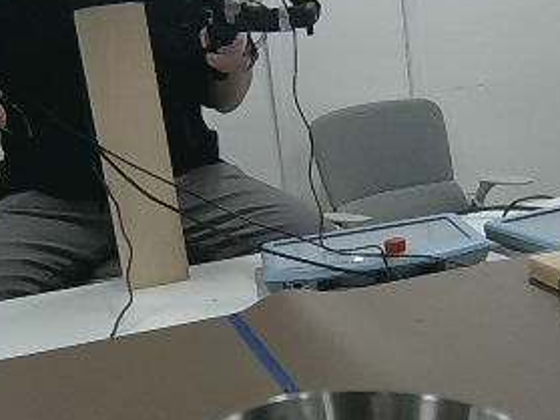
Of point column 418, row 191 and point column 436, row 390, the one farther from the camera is point column 418, row 191.
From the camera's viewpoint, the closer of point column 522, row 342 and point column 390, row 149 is point column 522, row 342.
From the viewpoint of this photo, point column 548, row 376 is 0.54 meters away.
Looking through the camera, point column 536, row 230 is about 1.25 meters away.
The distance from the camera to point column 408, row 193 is 2.60 meters.
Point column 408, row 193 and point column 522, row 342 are 2.00 meters apart.
